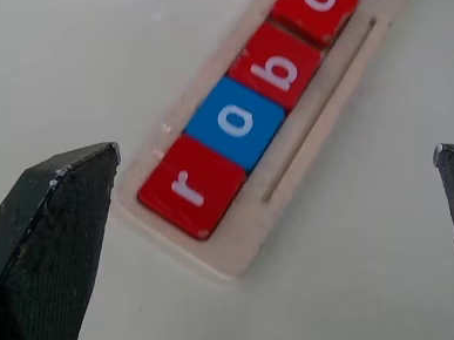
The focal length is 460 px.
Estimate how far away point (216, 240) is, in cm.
17.4
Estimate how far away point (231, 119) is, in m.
0.190
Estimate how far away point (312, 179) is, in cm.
18.8
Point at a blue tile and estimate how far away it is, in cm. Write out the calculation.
Location: (237, 123)
Endpoints: (204, 102), (269, 142)
Apparent size = sqrt((269 - 204)^2 + (142 - 102)^2) = 76 px
Physical size: about 3.1 cm
Distance = focal length * physical size / apparent size = 460 * 3.1 / 76 = 18.8 cm
